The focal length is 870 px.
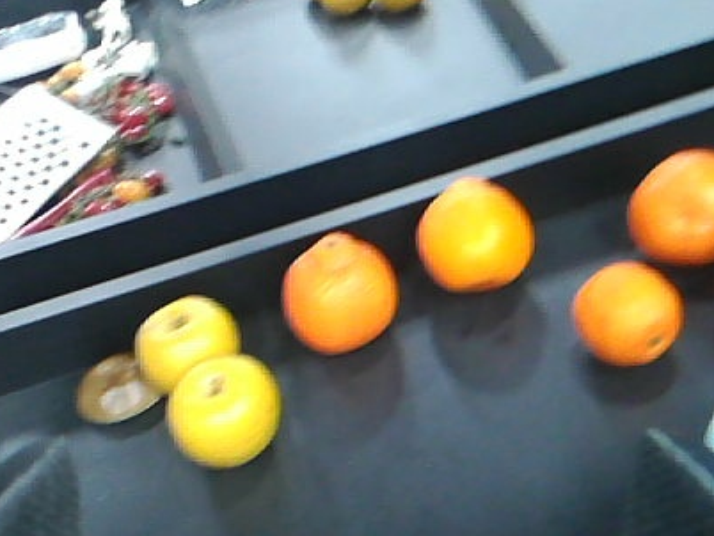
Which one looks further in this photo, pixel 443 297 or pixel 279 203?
pixel 279 203

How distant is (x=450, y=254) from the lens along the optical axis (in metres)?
0.729

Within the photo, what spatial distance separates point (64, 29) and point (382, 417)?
0.849 meters

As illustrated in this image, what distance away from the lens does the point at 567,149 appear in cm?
80.2

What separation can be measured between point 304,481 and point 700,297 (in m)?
0.357

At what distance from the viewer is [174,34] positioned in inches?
48.33

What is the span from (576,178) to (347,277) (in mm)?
257

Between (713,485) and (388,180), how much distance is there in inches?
31.84

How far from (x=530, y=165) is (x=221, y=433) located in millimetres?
369

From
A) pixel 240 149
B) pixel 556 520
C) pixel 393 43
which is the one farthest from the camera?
pixel 393 43

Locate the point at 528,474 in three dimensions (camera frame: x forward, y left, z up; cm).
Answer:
(63.1, -12.2, -14.8)

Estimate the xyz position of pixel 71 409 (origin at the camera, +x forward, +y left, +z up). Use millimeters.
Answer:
(762, 247, -122)

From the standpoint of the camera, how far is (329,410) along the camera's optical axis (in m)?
0.708

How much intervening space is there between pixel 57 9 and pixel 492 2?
68.1cm

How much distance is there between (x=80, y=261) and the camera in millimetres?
859

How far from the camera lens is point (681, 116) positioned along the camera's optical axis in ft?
2.659

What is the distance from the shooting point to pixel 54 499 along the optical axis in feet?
0.371

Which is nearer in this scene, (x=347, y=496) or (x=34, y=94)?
(x=347, y=496)

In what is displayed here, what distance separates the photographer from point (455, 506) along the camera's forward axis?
0.620 m

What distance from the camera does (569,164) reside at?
2.661ft

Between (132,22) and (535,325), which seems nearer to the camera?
(535,325)

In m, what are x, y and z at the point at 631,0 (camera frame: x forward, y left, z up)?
(1.130, -0.348, 0.340)

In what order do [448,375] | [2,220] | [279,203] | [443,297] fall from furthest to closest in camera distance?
[2,220], [279,203], [443,297], [448,375]
